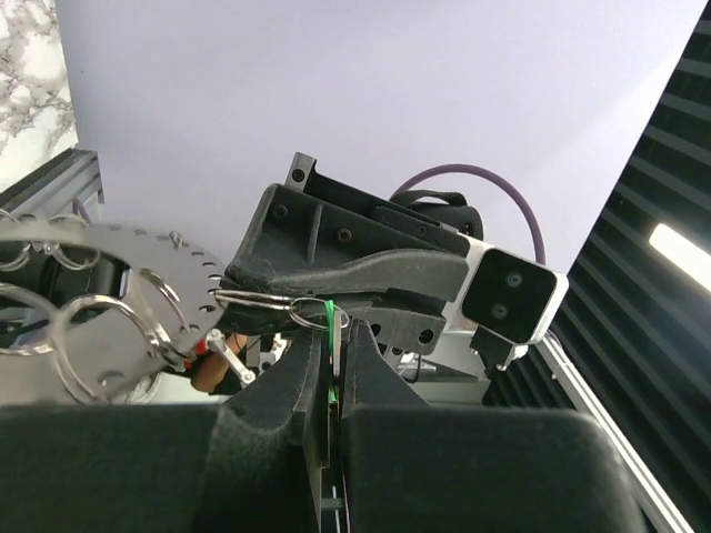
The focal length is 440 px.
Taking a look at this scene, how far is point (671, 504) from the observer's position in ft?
1.83

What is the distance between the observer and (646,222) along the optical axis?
2309 mm

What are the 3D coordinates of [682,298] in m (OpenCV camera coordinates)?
(1.586, 0.129, 2.111)

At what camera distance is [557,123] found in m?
0.77

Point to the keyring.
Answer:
(167, 293)

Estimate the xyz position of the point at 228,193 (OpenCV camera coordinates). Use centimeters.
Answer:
(-23.4, -14.0, 77.8)

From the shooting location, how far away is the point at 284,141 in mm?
738

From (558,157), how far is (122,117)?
0.76 metres

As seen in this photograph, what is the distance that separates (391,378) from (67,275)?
491 mm

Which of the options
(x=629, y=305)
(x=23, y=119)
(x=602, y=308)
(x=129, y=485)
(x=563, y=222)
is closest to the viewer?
(x=129, y=485)

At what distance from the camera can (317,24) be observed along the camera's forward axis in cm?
65.0

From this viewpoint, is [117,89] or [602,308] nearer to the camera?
[117,89]

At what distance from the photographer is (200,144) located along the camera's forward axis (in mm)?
726

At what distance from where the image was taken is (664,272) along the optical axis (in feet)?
7.30

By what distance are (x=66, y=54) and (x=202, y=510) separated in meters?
0.79

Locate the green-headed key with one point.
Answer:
(330, 315)

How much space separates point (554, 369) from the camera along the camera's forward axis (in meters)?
0.88

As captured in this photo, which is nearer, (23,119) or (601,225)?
(23,119)

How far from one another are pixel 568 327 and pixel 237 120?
102.91 inches
